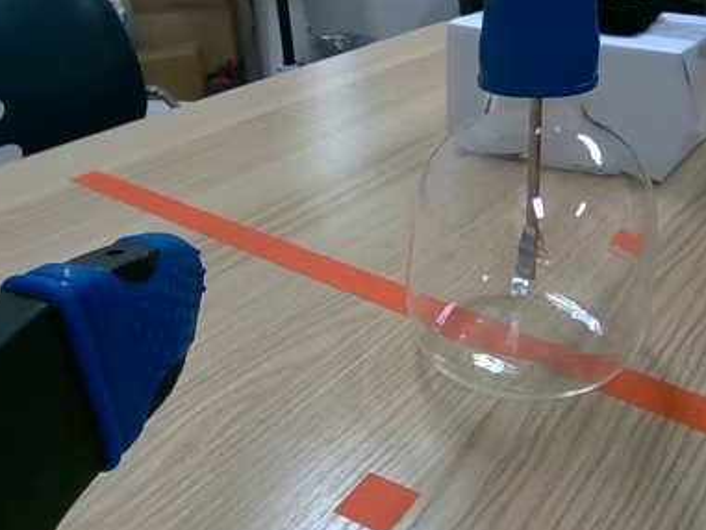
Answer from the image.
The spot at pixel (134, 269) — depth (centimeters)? 9.5
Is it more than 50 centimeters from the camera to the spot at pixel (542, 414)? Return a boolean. False
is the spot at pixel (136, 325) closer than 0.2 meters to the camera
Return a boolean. True
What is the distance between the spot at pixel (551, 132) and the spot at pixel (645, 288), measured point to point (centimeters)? 6.6
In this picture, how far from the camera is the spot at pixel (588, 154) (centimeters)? 23.3
